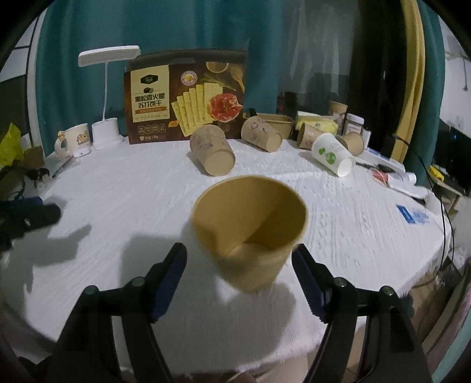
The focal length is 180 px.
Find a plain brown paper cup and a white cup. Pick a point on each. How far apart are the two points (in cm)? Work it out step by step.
Plain brown paper cup: pixel (210, 146), depth ≈ 28.2 cm
White cup: pixel (327, 150), depth ≈ 33.0 cm
Gap across the image ≈ 23.0 cm
Depth gap = 33.0 - 28.2 = 4.8 cm
Straight-line distance = sqrt(gap across the image^2 + depth gap^2) = sqrt(23.0^2 + 4.8^2) = 23.5 cm
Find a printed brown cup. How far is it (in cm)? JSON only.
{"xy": [257, 132], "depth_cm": 40.2}
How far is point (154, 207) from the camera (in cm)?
22.8
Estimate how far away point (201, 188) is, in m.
0.275
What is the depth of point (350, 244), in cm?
19.0
